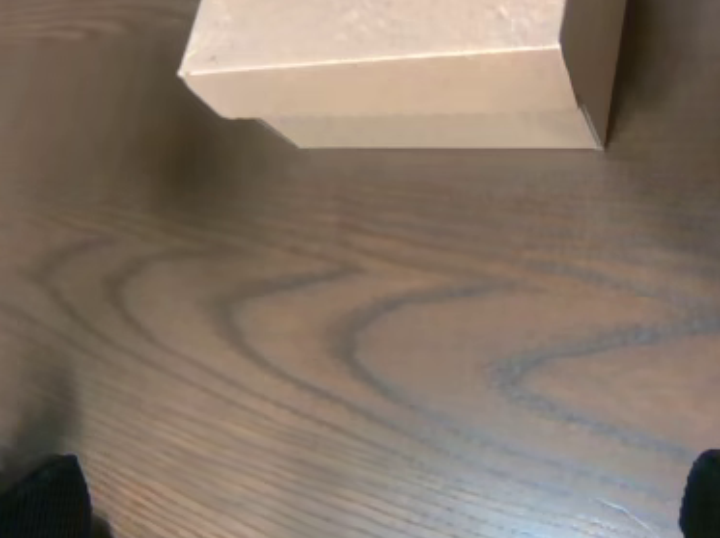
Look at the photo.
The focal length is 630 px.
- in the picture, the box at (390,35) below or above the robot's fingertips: above
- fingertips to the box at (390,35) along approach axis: 8.1 in
